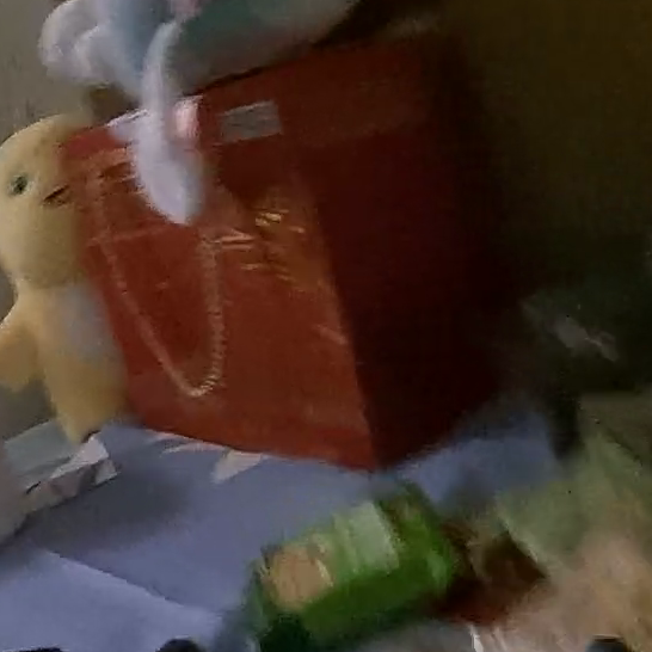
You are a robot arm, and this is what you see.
Guess the length of the green biscuit packet at pixel column 355, row 576. A rough figure will do. Use a full sentence.

Physically, the green biscuit packet at pixel column 355, row 576 is about 76 millimeters in length.

Find the distance between the green biscuit packet at pixel column 355, row 576 and the camera. A rough figure will do. Use a full sentence.

The camera sees the green biscuit packet at pixel column 355, row 576 at a depth of 280 millimeters.

